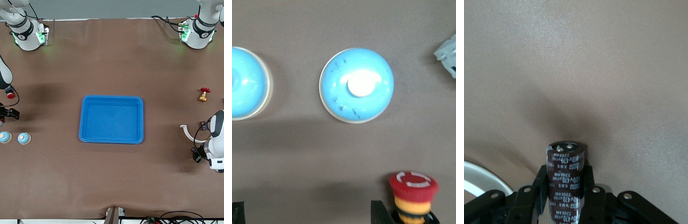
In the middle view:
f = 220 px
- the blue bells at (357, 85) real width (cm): 5.8
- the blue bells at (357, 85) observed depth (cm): 15.8
